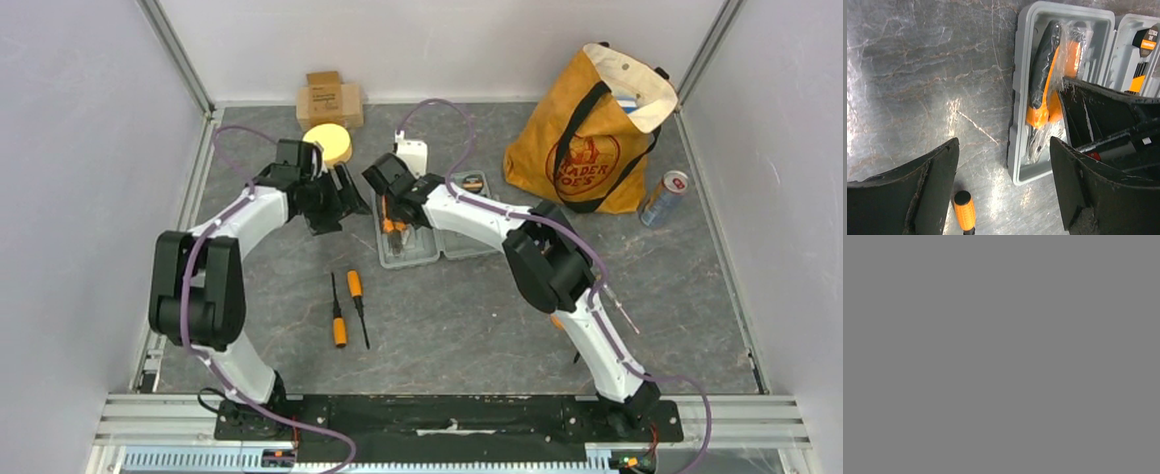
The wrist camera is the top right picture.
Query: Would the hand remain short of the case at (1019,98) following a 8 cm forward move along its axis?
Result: no
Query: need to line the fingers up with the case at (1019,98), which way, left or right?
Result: right
